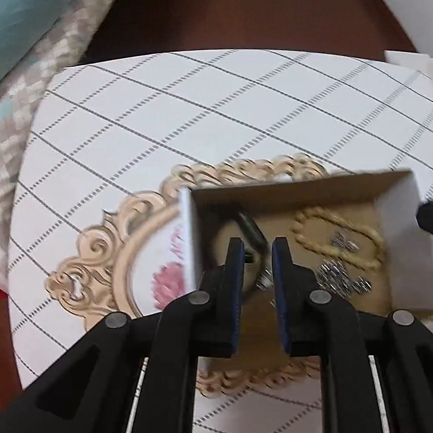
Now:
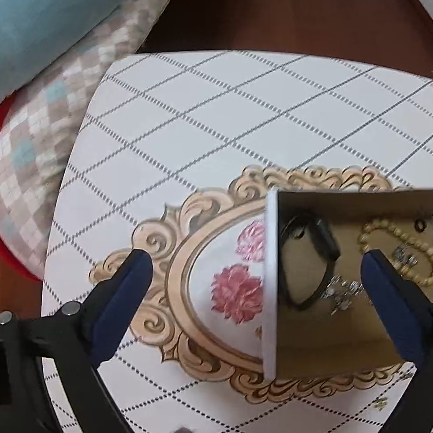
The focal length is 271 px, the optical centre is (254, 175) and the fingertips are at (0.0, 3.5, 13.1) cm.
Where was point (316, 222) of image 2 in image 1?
[240, 215]
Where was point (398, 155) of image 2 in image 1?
[335, 140]
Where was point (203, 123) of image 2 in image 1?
[135, 128]
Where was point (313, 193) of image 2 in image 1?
[233, 188]
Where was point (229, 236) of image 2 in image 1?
[165, 235]
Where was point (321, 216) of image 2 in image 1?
[246, 209]
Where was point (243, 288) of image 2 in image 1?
[180, 286]
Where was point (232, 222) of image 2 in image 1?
[166, 222]
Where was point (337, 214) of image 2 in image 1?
[267, 205]
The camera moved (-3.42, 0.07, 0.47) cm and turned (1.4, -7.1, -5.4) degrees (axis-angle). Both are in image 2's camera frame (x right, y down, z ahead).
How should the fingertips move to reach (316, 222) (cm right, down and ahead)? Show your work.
In image 1: (240, 215)
Lens distortion: small
With the camera's turn undone = (240, 215) rotated by (-1.4, 7.1, 5.4) degrees = (270, 222)
Shift in x = 270 - 316 = -46 px
Pixels from centre = 270 - 254 = 16 px
Depth = (focal length * move right - pixels from centre * move ahead) / shift = (271 * (-3.42) - 16 * 0.47) / (-46) = (-926.82 - 7.52) / (-46) = -934.34 / (-46) = 20.3 cm
Right of the camera ≈ 4.7 cm
Down from the camera ≈ 3.7 cm
From the fingertips = (right, down, depth) - fingertips = (4.7, 3.7, 20.3) - (0.0, 3.5, 13.1) = (4.7, 0.2, 7.2) cm
Is that point where the fingertips would close? no
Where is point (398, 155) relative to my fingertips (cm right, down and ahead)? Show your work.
In image 1: (335, 140)
Lens distortion: too large to triangulate
Estimated depth ≈ 25.8 cm
Right of the camera ≈ 15.3 cm
Down from the camera ≈ -2.1 cm
From the fingertips = (right, down, depth) - fingertips = (15.3, -2.1, 25.8) - (0.0, 3.5, 13.1) = (15.3, -5.6, 12.7) cm
Is that point where the fingertips would close? no
